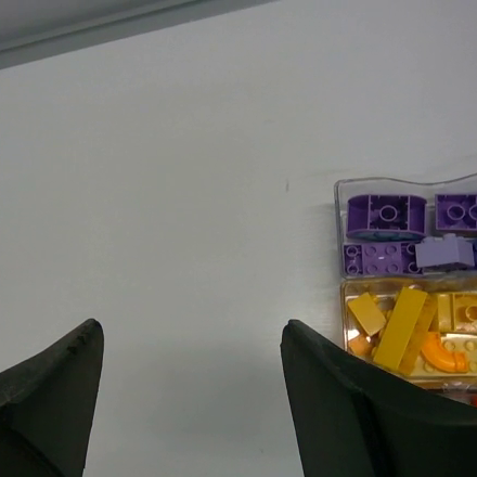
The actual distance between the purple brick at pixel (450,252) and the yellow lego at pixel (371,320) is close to 78mm.
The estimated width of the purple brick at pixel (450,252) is 25mm.
